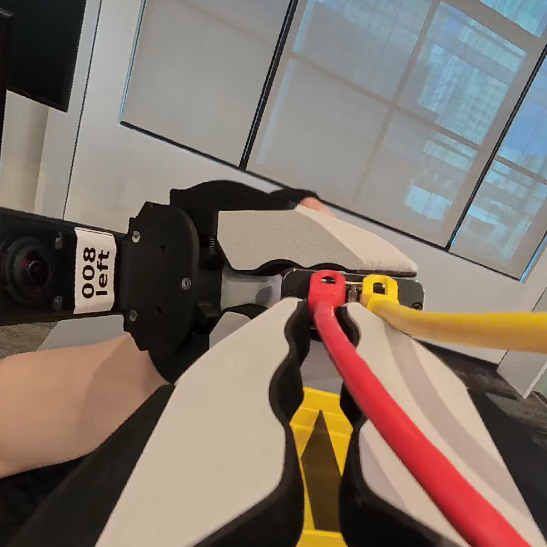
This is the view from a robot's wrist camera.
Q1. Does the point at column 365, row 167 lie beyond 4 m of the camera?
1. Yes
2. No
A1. 2

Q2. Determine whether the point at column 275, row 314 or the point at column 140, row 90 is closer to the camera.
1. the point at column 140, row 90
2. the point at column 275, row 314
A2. 2

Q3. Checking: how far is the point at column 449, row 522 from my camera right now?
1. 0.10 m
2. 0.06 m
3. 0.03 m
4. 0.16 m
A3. 2

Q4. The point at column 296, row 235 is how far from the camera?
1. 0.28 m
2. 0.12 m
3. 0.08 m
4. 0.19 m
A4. 4

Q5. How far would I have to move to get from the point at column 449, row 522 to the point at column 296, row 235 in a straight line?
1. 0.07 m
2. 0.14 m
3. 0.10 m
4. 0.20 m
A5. 2

